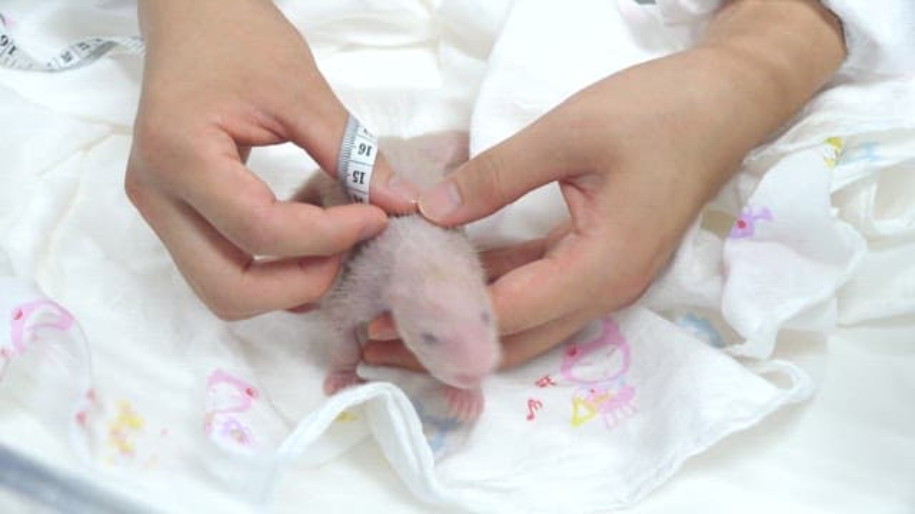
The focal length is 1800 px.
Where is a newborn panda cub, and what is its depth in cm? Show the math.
Pixel: (413, 284)
Opposite edges: (382, 139), (453, 416)
Apparent size = √((453 − 382)² + (416 − 139)²) = 286 px
Actual size ≈ 10.5 cm
Depth = focal length × actual size / apparent size = 1800 × 10.5 / 286 = 66.1 cm
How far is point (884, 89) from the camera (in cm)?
71.1
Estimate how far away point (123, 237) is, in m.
0.721
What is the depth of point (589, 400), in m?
0.667
